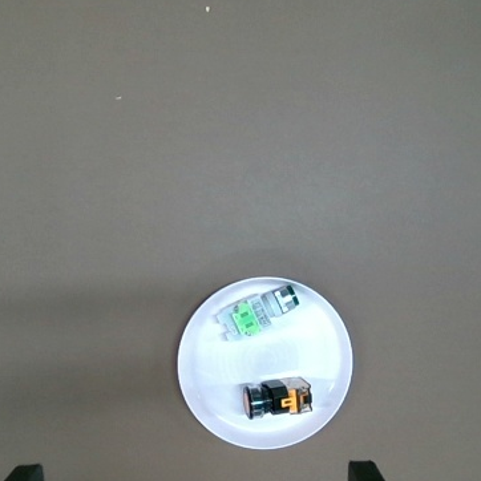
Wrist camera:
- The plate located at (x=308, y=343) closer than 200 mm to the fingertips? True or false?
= false
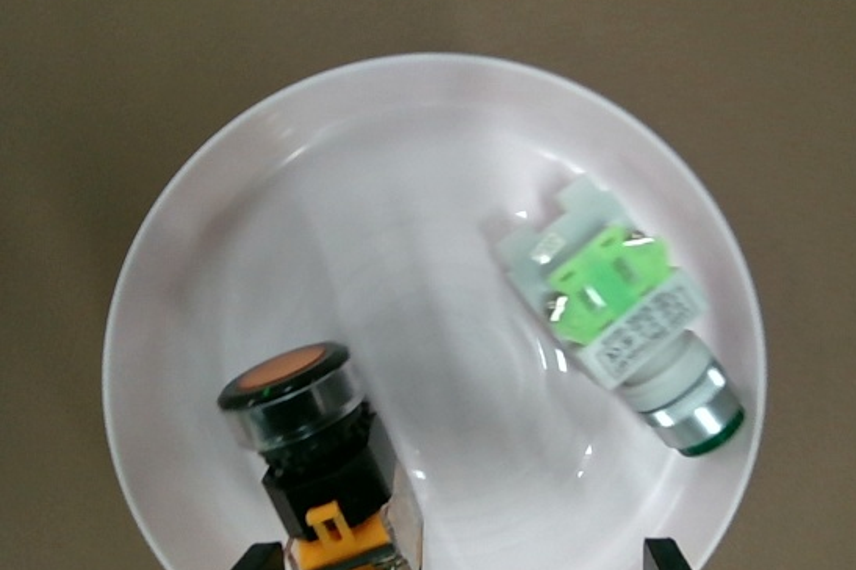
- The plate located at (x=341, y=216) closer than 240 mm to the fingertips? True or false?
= true
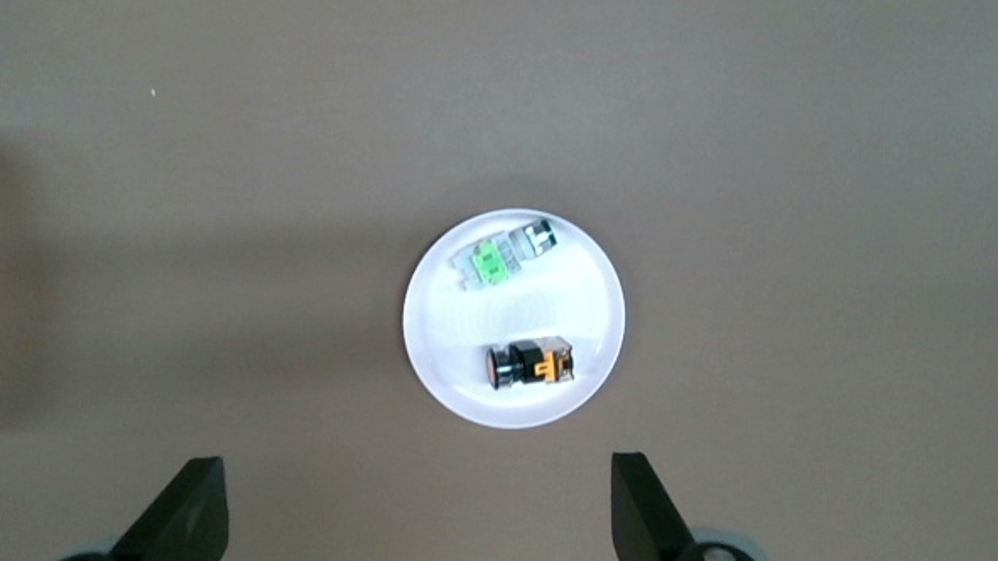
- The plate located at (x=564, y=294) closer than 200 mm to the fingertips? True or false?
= false
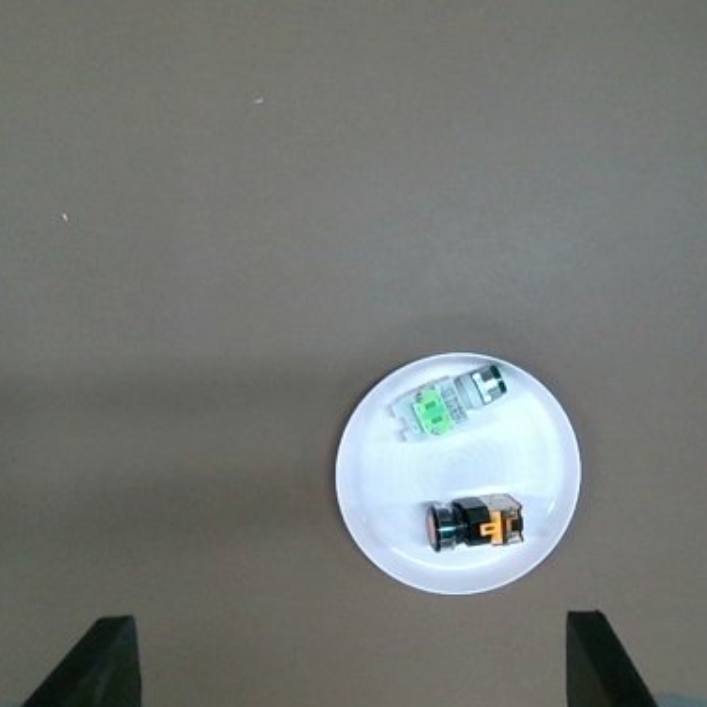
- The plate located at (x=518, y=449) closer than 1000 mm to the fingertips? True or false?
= true
